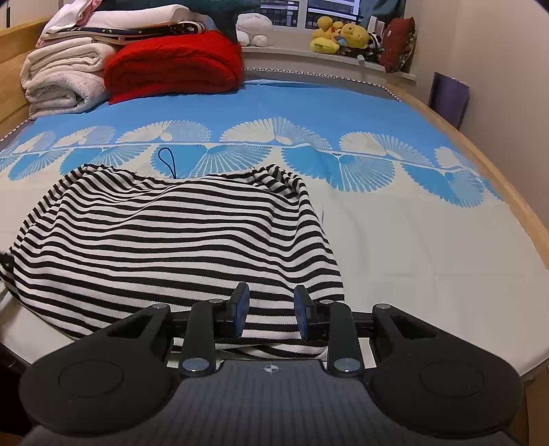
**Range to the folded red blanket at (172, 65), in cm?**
Roughly 75.4 cm.

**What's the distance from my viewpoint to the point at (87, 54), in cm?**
Roughly 68.6 cm.

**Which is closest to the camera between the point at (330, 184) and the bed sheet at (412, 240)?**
The bed sheet at (412, 240).

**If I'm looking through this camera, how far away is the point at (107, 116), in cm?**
Roughly 71.8 cm.

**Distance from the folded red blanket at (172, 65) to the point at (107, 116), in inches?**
Roughly 12.0 in.

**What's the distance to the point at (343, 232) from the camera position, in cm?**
Roughly 37.0 cm.

